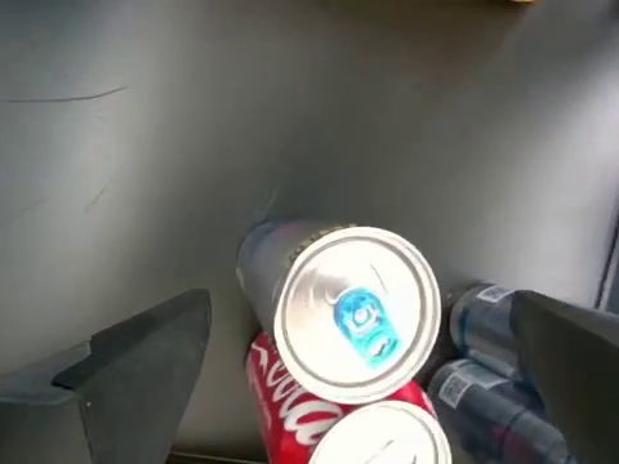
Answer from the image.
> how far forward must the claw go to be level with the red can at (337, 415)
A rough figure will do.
About 10 mm
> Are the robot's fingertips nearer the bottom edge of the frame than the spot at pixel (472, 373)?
No
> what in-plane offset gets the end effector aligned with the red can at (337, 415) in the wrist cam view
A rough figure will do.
5 mm to the left and 45 mm down
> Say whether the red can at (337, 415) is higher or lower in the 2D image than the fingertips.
Lower
